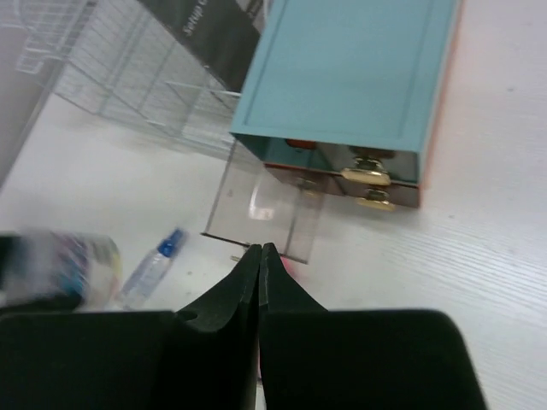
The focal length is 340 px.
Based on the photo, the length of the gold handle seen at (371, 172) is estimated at 0.03 m.
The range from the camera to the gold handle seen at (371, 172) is 0.27 m.
